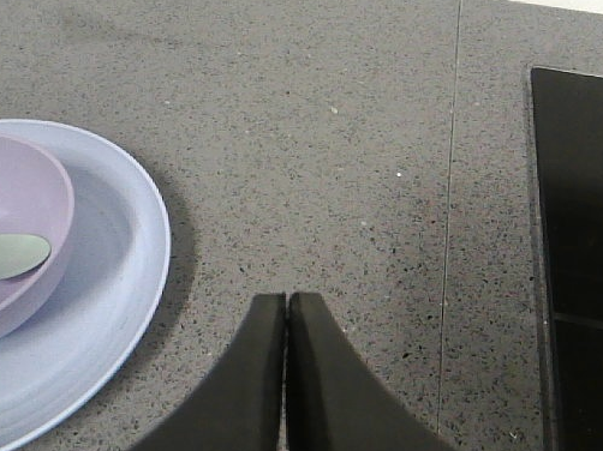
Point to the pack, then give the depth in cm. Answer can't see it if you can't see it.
can't see it
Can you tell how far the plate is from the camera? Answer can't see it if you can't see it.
35.2 cm
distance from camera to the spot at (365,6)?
54.4 cm
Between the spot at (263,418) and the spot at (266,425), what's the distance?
0.2 cm
